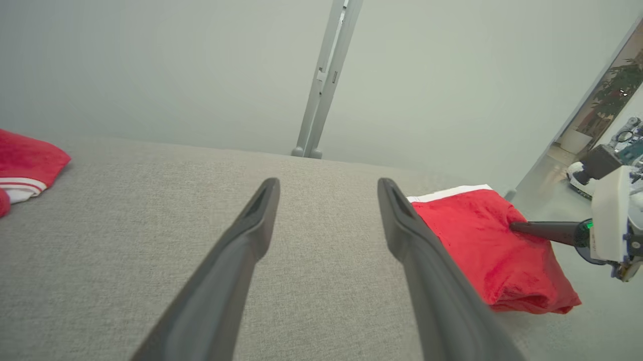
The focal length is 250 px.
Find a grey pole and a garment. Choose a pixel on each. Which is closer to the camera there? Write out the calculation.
Grey pole: at (326, 80), depth ≈ 73.0 cm
Garment: at (495, 250), depth ≈ 30.0 cm
Depths: 30.0 < 73.0
Closer to the camera: garment
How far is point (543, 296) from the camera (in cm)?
25.2
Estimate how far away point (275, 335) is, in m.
0.197
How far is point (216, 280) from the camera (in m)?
0.061
